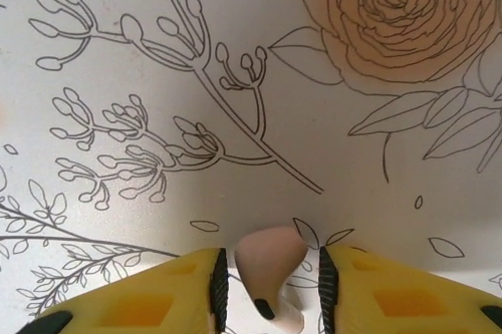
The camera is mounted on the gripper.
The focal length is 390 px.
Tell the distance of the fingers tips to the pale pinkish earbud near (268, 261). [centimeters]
0.4 cm
